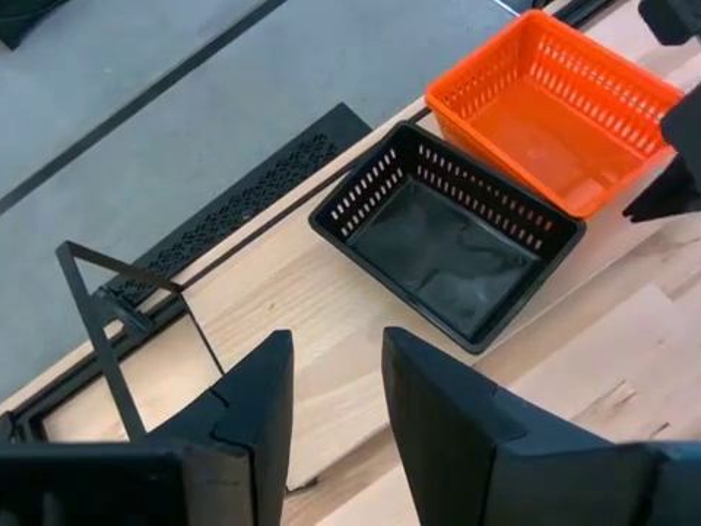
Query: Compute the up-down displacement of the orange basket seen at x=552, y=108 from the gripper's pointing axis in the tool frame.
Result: Move 4.6 cm up.
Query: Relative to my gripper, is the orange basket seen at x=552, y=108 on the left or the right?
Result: The answer is right.
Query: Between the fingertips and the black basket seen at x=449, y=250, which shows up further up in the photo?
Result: In the photo, the black basket seen at x=449, y=250 appears further up.
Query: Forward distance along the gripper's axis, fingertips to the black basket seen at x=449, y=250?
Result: 27.0 cm along the approach axis.
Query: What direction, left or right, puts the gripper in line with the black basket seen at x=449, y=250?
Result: Confirmed: right.
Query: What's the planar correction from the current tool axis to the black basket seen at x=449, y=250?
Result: Shift 11.6 cm right and 6.3 cm down.
